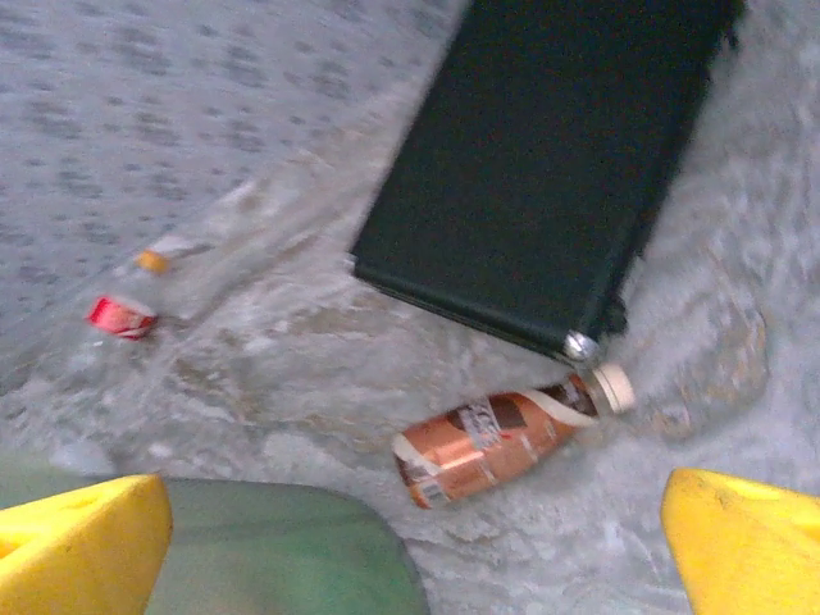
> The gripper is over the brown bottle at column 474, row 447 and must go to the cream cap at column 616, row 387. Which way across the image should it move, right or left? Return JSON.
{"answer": "right"}
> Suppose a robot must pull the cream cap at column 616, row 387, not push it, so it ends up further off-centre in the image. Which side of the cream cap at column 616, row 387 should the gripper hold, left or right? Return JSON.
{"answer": "right"}
